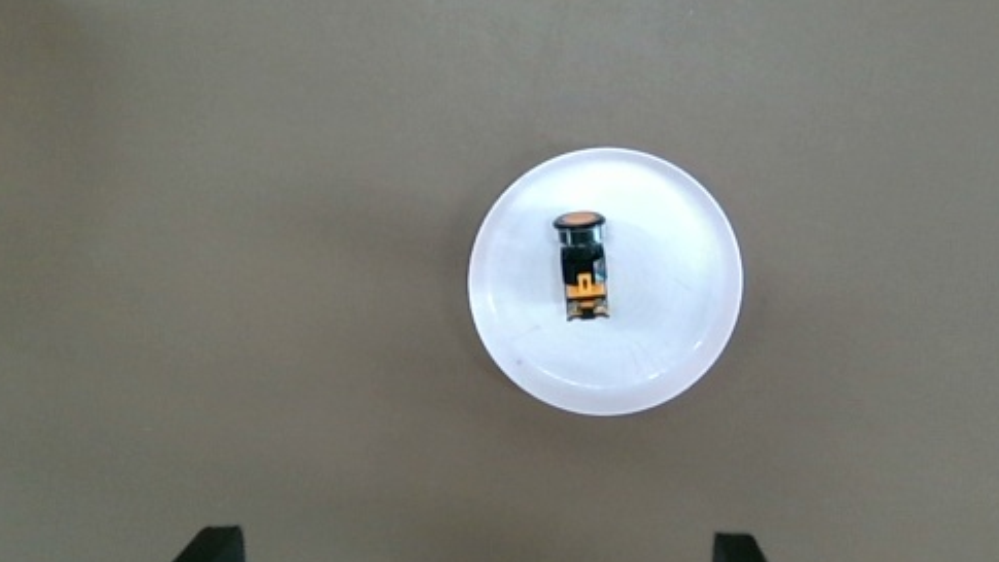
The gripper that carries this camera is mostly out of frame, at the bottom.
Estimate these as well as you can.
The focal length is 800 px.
How big a vertical shift, in the gripper's frame, aims the gripper at the plate near (668, 237) in centimeters?
up by 3.2
how far in front of the tool tip is the plate near (668, 237), along the approach
Use centimeters. Leave out the unit.
38.5
Left or right of the claw is the plate near (668, 237)?
right
